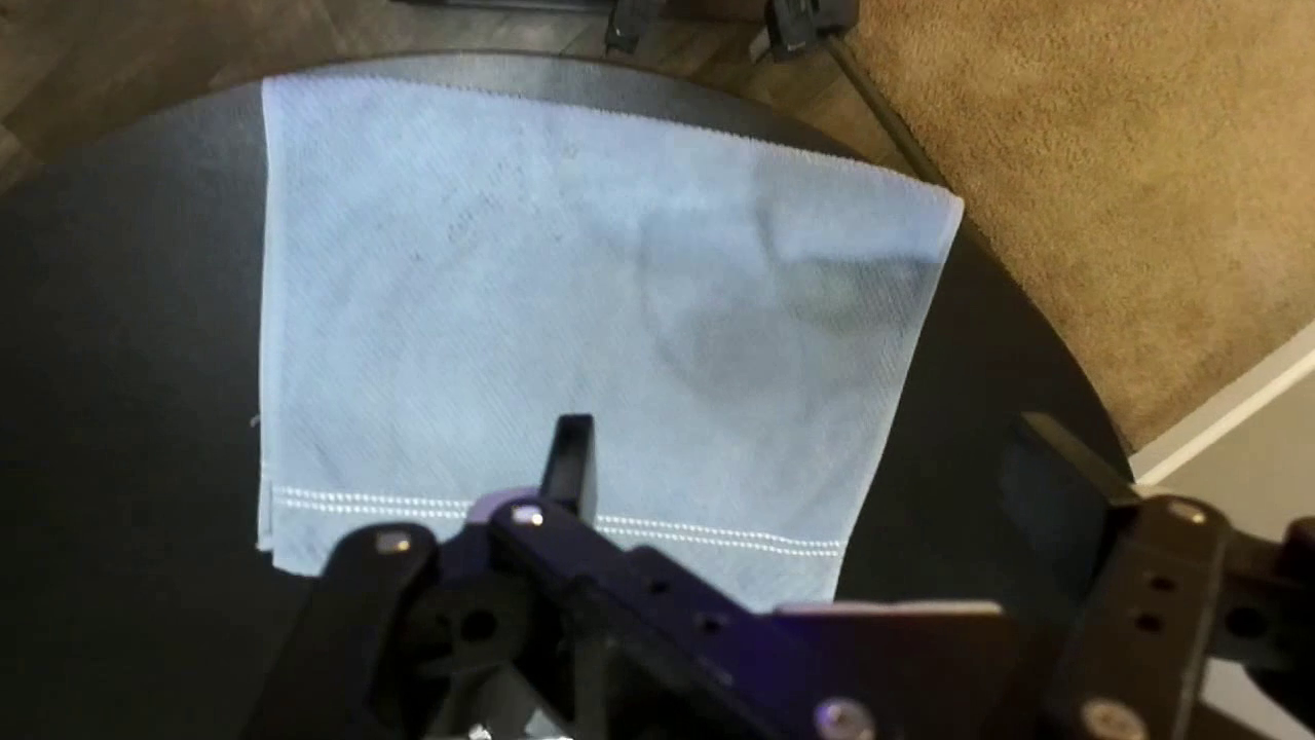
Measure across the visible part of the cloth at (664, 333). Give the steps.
True size ≈ 43.2 cm
Opposite edges: (261, 303), (913, 353)
Size in pixels = sqrt((913 - 261)^2 + (353 - 303)^2) = 654 px
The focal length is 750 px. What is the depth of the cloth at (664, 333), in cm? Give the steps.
Depth = focal length * true size / size in pixels = 750 * 43.2 / 654 = 49.5 cm
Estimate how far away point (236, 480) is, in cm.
51.3
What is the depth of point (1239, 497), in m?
1.295
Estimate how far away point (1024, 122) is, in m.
1.270
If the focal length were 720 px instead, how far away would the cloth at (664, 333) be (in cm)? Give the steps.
Depth = focal length * true size / size in pixels = 720 * 43.2 / 654 = 47.6 cm
